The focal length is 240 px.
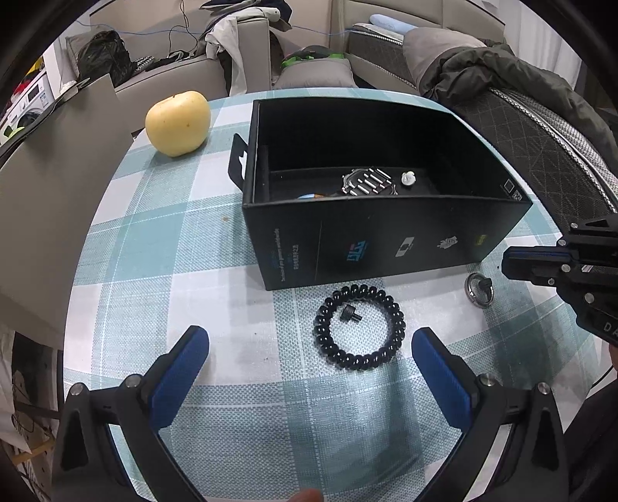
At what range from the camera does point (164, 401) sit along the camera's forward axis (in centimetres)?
6.3

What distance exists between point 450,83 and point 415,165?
1.976ft

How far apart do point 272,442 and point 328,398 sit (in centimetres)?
4.0

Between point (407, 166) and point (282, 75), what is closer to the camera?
point (407, 166)

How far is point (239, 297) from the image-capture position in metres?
0.14

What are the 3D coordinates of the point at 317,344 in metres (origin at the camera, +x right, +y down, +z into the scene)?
(0.005, 0.046, 0.128)

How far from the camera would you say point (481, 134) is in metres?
0.52

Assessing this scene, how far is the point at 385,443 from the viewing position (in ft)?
0.32

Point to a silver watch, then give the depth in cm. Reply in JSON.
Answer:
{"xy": [369, 181], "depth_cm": 16.9}

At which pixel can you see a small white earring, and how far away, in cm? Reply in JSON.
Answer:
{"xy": [408, 178], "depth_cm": 19.1}

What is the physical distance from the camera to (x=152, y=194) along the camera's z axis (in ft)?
0.63

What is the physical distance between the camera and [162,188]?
0.20 meters

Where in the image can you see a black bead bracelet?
(359,328)

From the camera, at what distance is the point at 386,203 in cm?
9.1

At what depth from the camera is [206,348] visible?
0.11 metres

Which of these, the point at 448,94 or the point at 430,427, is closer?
the point at 430,427

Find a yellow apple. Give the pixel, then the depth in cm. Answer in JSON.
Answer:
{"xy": [178, 123], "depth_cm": 17.8}

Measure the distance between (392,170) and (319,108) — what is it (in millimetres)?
96

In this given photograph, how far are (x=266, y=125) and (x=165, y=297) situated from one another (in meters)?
0.14

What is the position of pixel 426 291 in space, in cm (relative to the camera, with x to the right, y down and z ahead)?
(8.0, 1.9, 14.7)

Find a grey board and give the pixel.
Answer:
(50, 185)

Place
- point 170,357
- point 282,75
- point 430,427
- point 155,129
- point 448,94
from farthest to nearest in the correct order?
1. point 282,75
2. point 448,94
3. point 155,129
4. point 430,427
5. point 170,357

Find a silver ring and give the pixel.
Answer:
(479, 289)
